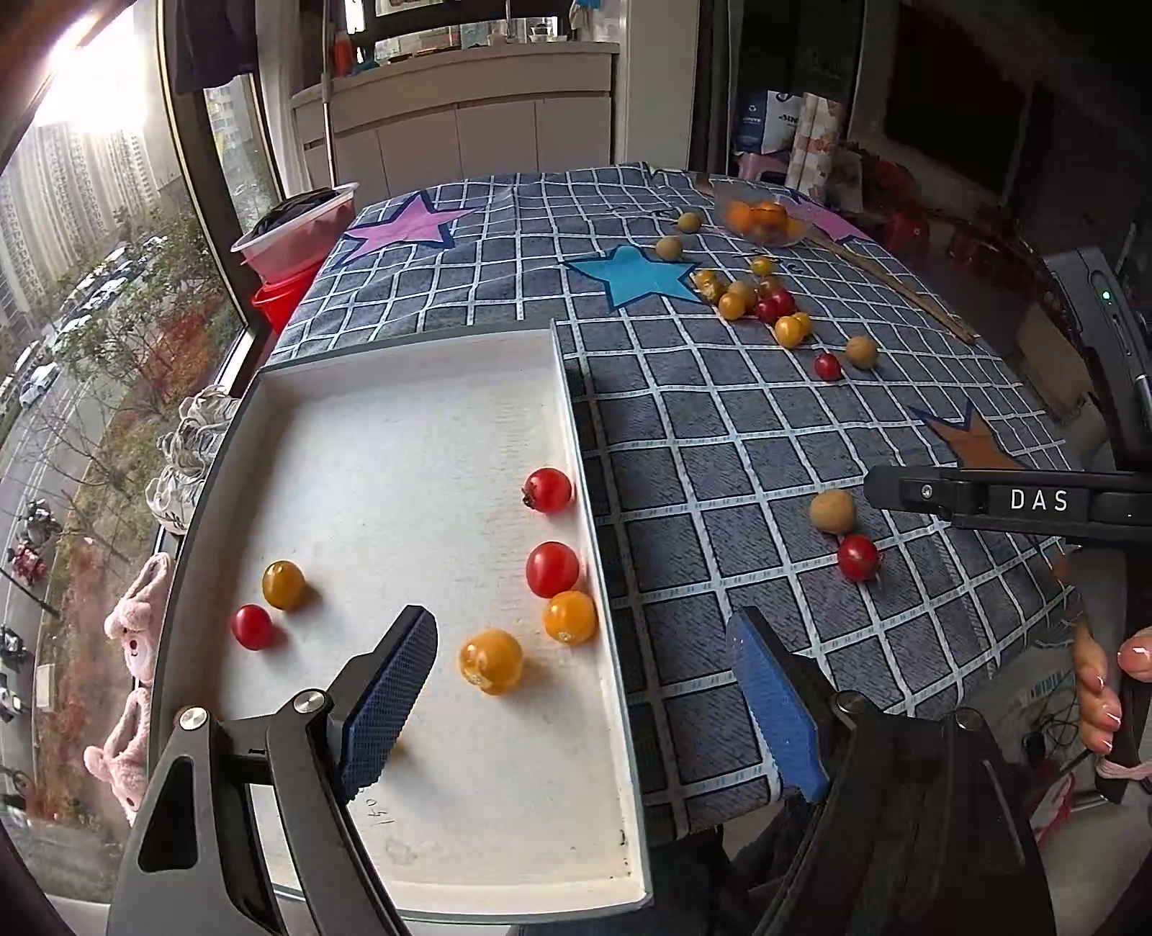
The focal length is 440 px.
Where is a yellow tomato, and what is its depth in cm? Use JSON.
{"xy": [492, 661], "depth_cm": 15.0}
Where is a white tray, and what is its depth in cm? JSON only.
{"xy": [433, 829], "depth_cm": 12.7}
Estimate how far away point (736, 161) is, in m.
1.387
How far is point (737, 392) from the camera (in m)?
0.271
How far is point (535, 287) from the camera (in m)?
0.344
